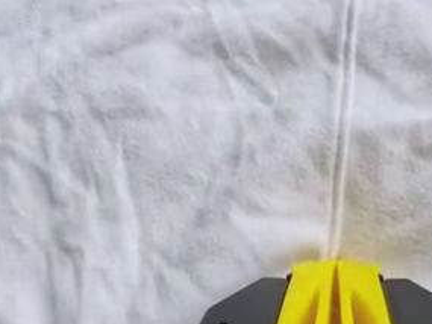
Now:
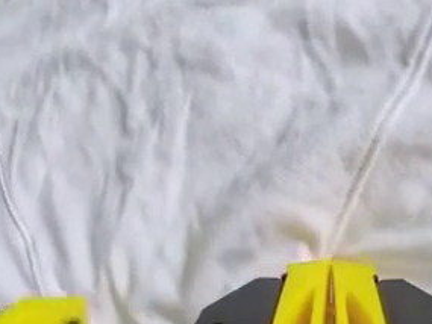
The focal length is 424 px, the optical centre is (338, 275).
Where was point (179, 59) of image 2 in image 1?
[96, 112]
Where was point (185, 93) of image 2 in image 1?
[113, 144]
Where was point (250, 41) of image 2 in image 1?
[169, 75]
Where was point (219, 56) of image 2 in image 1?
[140, 98]
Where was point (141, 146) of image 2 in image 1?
[80, 211]
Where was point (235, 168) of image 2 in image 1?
[194, 202]
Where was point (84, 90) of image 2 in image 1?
out of view
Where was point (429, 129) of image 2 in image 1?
[380, 109]
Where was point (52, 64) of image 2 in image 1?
out of view
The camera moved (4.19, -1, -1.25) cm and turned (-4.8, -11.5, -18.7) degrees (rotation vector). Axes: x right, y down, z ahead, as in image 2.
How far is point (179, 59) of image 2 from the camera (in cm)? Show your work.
In image 1: (96, 112)
Lens distortion: too large to triangulate
Estimated depth: about 23.0 cm
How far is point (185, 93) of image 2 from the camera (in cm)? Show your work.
In image 1: (113, 144)
Lens distortion: too large to triangulate
Estimated depth: about 22.8 cm
